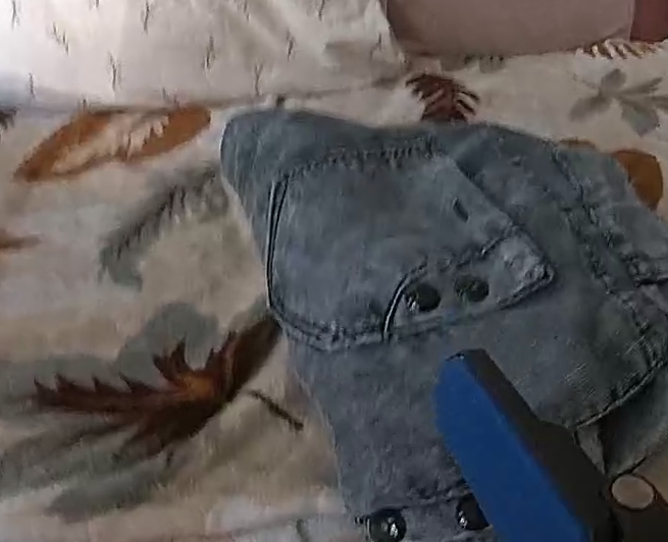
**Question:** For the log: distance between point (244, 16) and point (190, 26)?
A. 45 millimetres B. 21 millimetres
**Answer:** A

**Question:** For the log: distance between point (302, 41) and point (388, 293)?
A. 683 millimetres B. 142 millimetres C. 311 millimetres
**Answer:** C

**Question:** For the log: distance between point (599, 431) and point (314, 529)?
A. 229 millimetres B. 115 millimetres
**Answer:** B

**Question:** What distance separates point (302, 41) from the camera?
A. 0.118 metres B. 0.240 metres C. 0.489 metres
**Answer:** C

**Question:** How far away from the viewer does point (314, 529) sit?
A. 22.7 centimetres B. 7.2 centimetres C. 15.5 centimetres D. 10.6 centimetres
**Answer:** A

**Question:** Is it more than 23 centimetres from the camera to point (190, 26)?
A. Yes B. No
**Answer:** A

